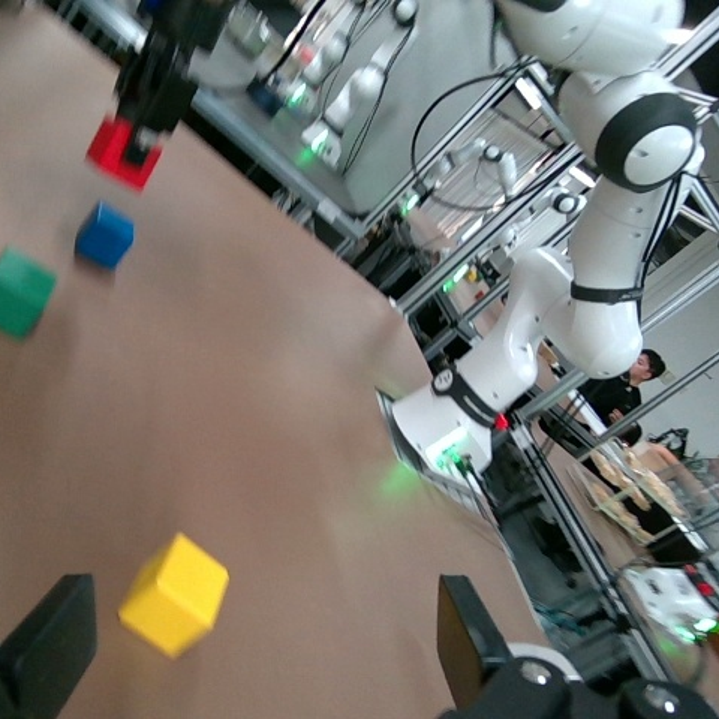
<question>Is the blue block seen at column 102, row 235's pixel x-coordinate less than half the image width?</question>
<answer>yes</answer>
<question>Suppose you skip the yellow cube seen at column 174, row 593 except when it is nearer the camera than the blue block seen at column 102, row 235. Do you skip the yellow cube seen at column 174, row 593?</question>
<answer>no</answer>
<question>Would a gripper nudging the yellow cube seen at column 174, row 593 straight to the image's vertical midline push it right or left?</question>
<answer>right</answer>
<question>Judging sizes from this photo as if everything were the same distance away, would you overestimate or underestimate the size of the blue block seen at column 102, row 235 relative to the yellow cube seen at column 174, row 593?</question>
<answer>underestimate</answer>
